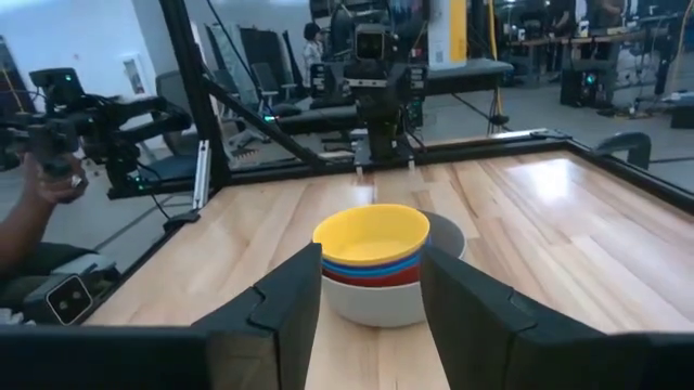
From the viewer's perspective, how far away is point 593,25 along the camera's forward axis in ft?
12.438

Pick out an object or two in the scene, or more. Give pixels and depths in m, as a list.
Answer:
- grey bowl (392, 301): 0.293 m
- yellow bowl (372, 234): 0.383 m

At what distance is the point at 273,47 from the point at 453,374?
467.5 cm

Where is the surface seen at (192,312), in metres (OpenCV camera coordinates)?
(-0.170, 0.129, 0.392)

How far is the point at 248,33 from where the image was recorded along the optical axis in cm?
414.9

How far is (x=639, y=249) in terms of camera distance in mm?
387

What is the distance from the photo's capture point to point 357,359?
0.302 m

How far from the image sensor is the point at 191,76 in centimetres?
68.8

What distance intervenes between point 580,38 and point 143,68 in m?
4.748

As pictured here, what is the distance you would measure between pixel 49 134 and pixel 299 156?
0.419 metres

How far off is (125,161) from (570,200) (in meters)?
0.840

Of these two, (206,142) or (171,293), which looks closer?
(171,293)

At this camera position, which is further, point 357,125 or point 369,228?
point 357,125

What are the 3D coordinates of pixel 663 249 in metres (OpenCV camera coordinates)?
(0.349, 0.058, 0.381)

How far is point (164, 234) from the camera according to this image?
1.949ft

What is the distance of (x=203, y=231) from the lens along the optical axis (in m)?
0.581

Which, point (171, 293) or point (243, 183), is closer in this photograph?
point (171, 293)

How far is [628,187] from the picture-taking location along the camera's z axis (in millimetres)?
523
